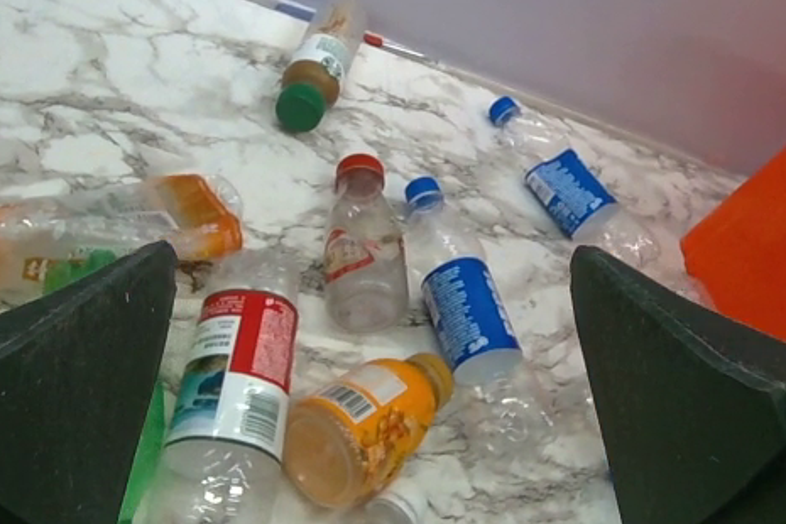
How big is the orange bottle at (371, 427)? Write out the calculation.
Actual size: about 12.2 cm
Opposite edges: (289, 476), (451, 380)
Size in the image = sqrt((451 - 289)^2 + (476 - 380)^2) = 188 px
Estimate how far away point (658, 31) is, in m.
0.762
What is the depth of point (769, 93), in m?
0.843
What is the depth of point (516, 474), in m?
0.468
